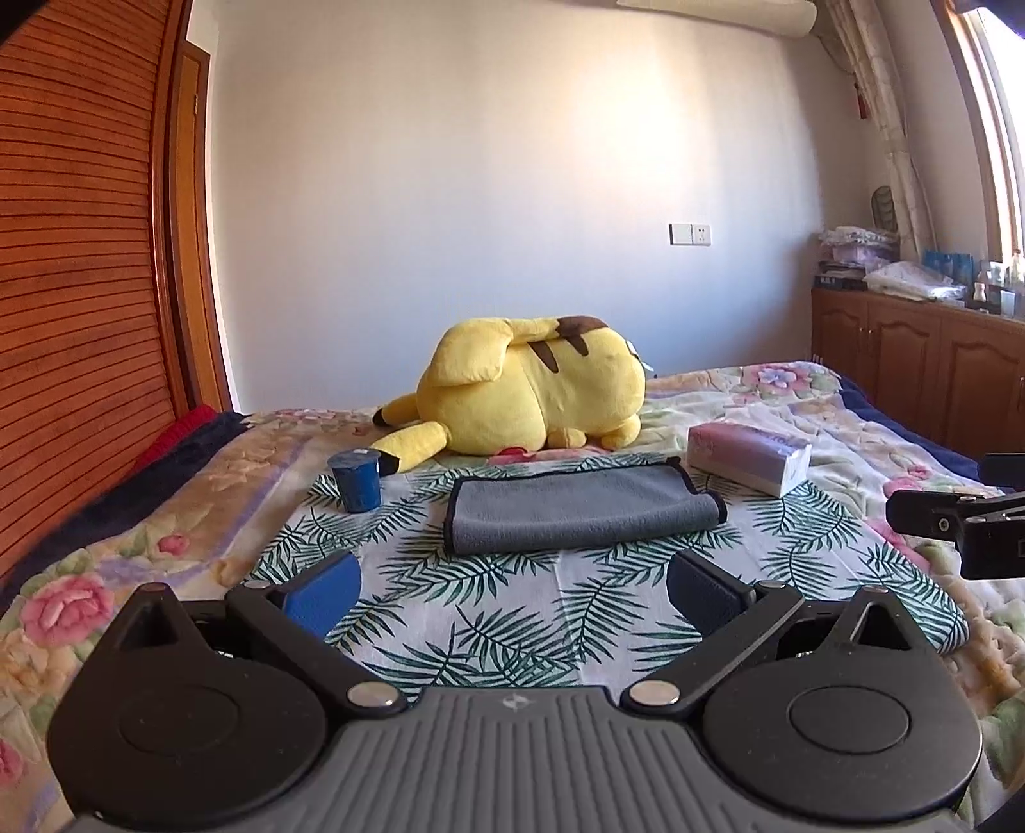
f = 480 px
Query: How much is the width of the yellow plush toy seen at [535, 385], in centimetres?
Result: About 22.0cm.
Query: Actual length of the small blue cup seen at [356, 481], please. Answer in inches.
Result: I'd put the small blue cup seen at [356, 481] at 3.2in.
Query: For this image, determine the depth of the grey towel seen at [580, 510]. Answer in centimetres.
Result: Maybe 52.8cm.
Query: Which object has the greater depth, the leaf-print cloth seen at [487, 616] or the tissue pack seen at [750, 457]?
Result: The tissue pack is deeper.
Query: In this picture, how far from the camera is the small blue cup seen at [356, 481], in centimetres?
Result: The depth is 56.0cm.
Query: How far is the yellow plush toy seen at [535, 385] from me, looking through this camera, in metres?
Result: 0.780m from the camera.
